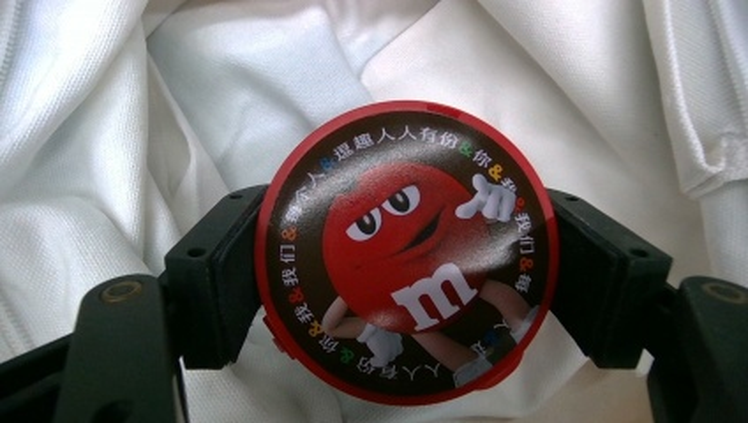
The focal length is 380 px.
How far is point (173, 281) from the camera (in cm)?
6.8
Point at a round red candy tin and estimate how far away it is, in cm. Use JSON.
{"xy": [406, 245], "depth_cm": 7.5}
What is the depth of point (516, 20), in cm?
13.2
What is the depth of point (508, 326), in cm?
7.5
